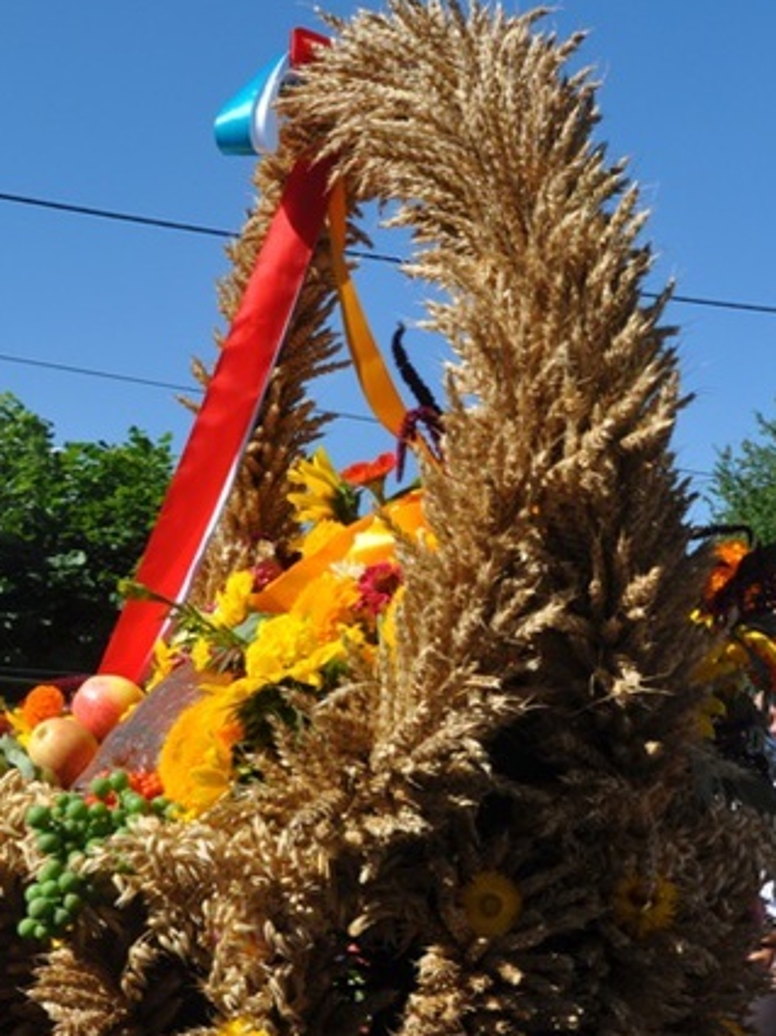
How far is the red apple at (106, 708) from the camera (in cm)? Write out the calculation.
Opposite edges: (130, 680), (85, 728)
Actual span ≈ 8.9 cm
Span in pixels = sqrt((130 - 85)^2 + (728 - 680)^2) = 66 px
Focal length ≈ 1570 px
Depth = focal length * actual span / span in pixels = 1570 * 8.9 / 66 = 211.7 cm
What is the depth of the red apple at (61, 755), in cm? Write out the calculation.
Opposite edges: (36, 724), (83, 771)
Actual span ≈ 8.5 cm
Span in pixels = sqrt((83 - 36)^2 + (771 - 724)^2) = 66 px
Depth = focal length * actual span / span in pixels = 1570 * 8.5 / 66 = 202.2 cm
